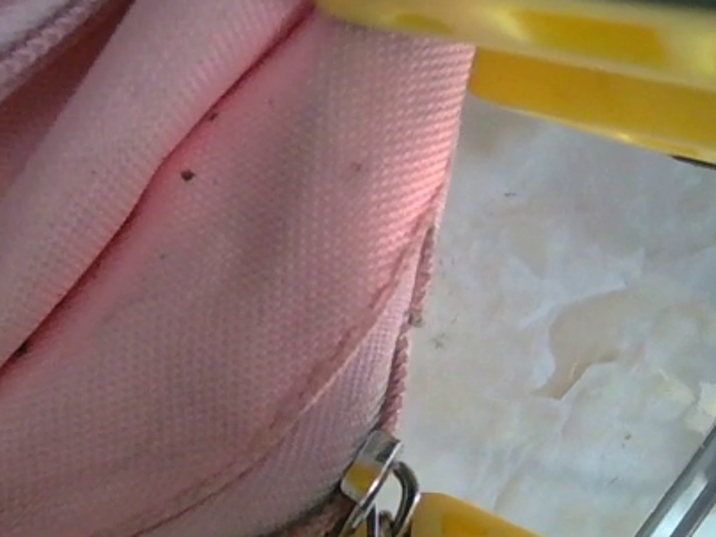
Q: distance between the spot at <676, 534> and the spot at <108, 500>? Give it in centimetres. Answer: 25.5 centimetres
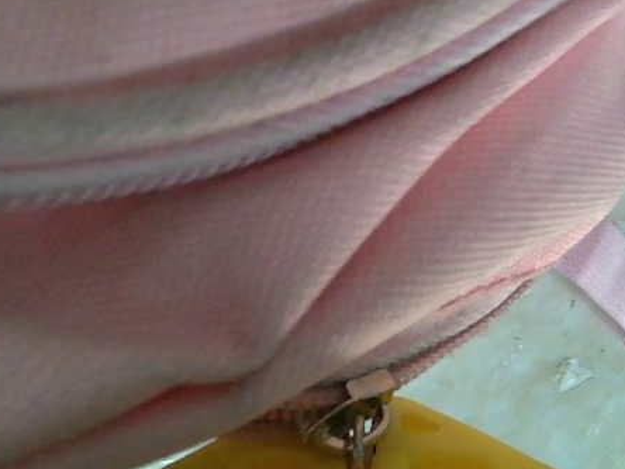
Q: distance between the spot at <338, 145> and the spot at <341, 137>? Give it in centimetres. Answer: 0.1 centimetres
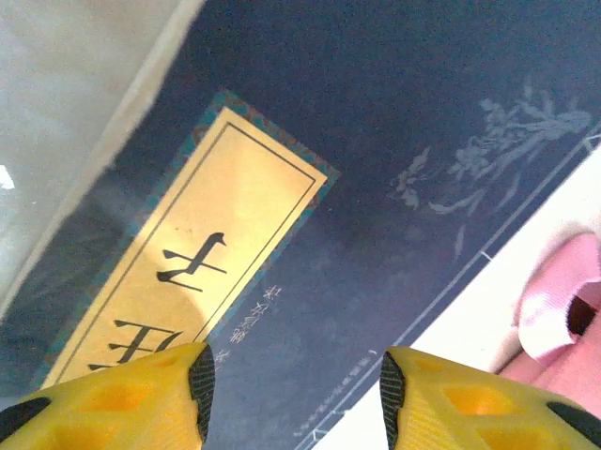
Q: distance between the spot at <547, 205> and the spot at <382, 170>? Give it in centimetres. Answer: 9.3 centimetres
